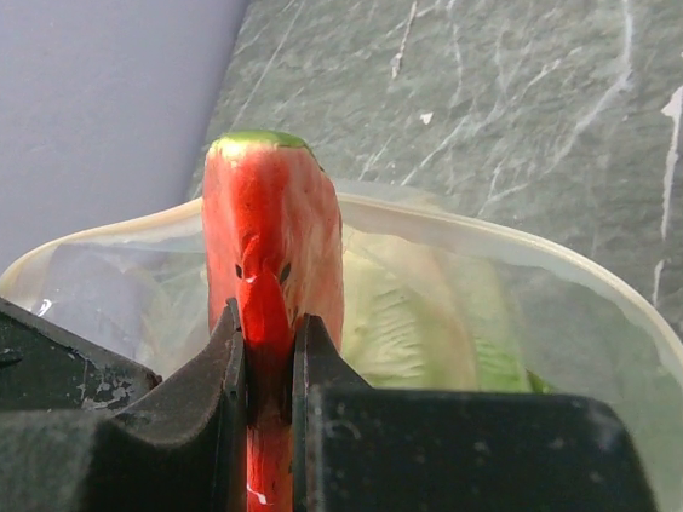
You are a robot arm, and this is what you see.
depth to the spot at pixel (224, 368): 9.7 cm
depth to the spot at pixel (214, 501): 6.8 cm
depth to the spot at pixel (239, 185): 9.5 cm
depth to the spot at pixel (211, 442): 6.6 cm
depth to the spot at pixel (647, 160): 33.8 cm
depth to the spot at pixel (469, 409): 3.5 cm
